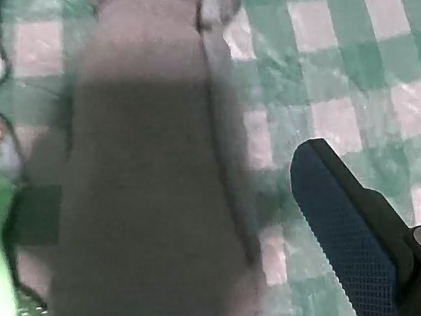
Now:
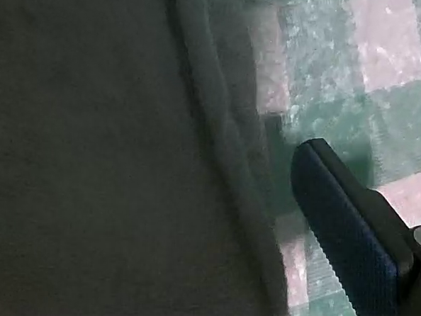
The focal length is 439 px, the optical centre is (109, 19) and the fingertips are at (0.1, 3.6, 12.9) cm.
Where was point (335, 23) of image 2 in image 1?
[301, 119]
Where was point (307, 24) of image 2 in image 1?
[283, 120]
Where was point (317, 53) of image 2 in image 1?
[290, 137]
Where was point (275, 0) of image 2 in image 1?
[264, 108]
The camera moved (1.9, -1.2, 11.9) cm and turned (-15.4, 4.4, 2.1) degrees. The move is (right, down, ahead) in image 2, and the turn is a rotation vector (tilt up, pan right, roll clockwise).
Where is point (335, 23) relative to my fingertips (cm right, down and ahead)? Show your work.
Match in image 1: (301, 119)
Lens distortion: too large to triangulate
Depth ≈ 13.7 cm
Right of the camera ≈ 7.8 cm
Down from the camera ≈ 0.1 cm
From the fingertips = (right, down, depth) - fingertips = (7.8, 0.1, 13.7) - (0.1, 3.6, 12.9) = (7.7, -3.5, 0.8) cm
Between the fingers? no
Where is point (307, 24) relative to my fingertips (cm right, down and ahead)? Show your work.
Match in image 1: (283, 120)
Lens distortion: too large to triangulate
Depth ≈ 13.7 cm
Right of the camera ≈ 6.7 cm
Down from the camera ≈ 0.2 cm
From the fingertips = (right, down, depth) - fingertips = (6.7, 0.2, 13.7) - (0.1, 3.6, 12.9) = (6.6, -3.4, 0.8) cm
Between the fingers? no
